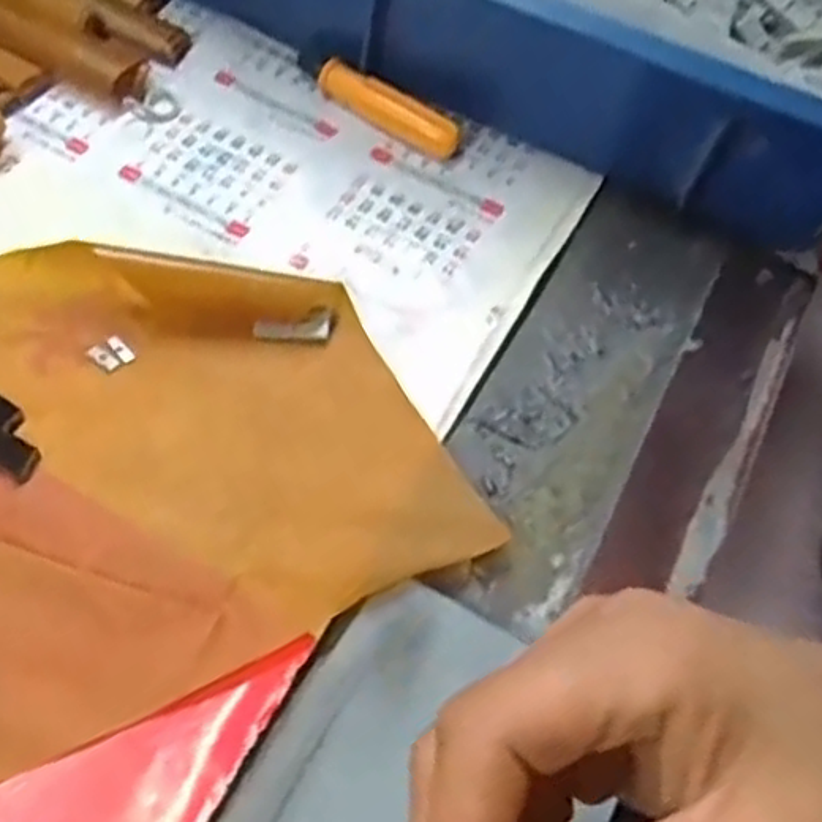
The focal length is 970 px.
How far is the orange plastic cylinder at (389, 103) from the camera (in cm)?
42.5
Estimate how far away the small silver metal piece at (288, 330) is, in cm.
36.7
